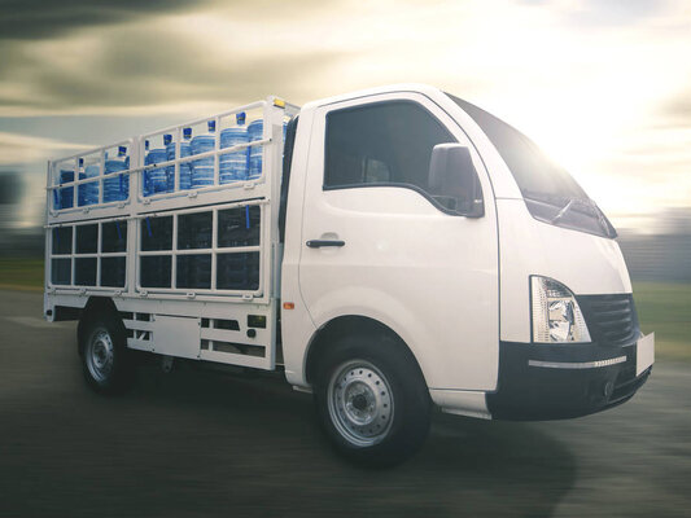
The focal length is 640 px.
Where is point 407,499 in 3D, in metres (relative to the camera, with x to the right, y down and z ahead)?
(0.36, 1.40, 3.71)

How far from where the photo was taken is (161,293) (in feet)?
19.1

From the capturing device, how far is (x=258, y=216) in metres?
4.94

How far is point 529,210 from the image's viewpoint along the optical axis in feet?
12.5

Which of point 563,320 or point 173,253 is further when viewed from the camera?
point 173,253

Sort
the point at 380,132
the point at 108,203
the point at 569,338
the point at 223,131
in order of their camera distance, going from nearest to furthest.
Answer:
the point at 569,338 < the point at 380,132 < the point at 223,131 < the point at 108,203

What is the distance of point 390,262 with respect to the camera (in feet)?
13.3

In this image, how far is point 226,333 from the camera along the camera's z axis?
514 centimetres

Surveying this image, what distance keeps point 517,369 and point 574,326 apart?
43 cm

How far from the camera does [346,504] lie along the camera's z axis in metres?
3.63

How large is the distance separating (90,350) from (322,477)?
12.3 feet

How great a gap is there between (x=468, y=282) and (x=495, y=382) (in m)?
0.60

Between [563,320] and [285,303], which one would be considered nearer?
[563,320]

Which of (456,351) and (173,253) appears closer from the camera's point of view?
(456,351)

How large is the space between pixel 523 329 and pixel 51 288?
599 cm

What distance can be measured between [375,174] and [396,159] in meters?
0.19

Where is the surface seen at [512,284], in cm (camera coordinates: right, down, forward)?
(95, 14, 365)

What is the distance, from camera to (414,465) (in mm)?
4323

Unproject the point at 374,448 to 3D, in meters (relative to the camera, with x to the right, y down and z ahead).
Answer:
(0.18, 1.22, 4.11)

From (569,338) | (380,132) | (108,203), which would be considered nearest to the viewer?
(569,338)

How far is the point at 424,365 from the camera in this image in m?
3.92

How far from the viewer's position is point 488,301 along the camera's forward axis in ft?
12.2

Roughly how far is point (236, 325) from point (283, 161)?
54.1 inches
